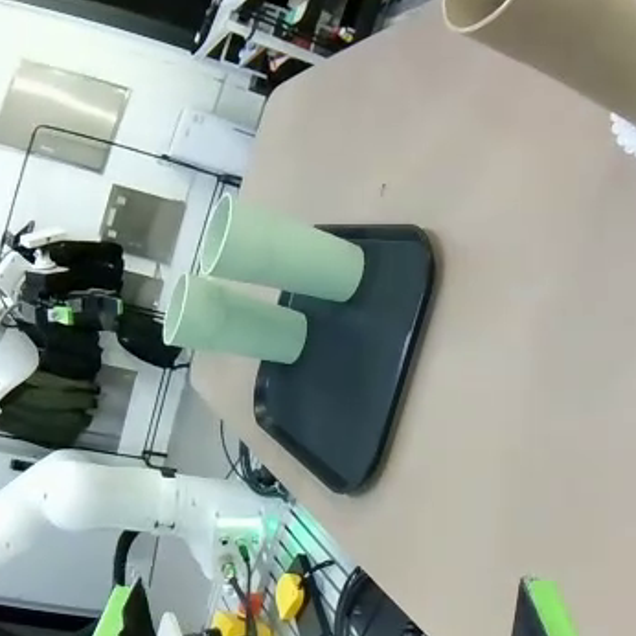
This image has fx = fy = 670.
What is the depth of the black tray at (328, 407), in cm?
70.2
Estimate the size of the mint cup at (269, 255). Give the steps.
Real span ≈ 17.1 cm
Edges: (207, 231), (356, 288)
Span in pixels = √((356 - 207)² + (288 - 231)²) = 160 px
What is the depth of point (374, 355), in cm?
64.6
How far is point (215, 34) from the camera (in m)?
2.979
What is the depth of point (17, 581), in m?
4.451
